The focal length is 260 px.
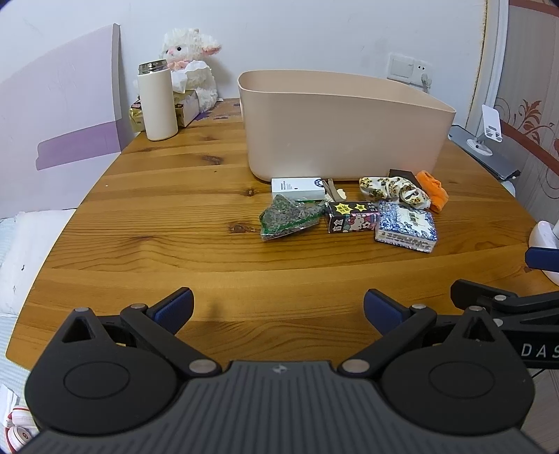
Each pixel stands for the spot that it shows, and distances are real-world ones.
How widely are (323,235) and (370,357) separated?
0.197 m

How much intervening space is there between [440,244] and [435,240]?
32 millimetres

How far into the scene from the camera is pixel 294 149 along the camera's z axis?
283 mm

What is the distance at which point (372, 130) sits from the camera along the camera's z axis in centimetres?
27.0

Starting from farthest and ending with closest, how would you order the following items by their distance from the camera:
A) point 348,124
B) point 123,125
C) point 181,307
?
point 123,125
point 348,124
point 181,307

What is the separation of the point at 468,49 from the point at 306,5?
0.594 m

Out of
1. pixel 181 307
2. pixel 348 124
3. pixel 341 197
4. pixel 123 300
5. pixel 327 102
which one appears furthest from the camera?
pixel 341 197

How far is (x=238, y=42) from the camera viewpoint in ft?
1.867

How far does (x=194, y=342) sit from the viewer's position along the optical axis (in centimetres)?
16.9

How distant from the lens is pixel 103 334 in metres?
0.066

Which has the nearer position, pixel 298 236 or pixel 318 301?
pixel 318 301

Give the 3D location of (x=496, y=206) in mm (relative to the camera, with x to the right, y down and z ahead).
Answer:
(351, -32, 315)

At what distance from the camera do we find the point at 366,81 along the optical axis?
1.341ft

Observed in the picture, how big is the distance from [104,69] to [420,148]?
0.750 meters

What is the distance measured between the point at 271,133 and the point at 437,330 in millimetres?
244

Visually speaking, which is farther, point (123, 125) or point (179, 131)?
point (123, 125)

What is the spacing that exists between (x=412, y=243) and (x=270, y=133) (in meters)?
0.187

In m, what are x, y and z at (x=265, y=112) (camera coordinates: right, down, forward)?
(-0.016, -0.118, 0.251)

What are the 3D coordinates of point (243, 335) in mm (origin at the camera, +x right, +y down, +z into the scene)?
(-27, 79, 177)

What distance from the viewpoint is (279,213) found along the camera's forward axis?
0.780 ft

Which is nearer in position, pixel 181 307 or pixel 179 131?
pixel 181 307

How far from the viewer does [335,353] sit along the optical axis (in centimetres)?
16.6

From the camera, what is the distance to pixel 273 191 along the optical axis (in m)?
0.288
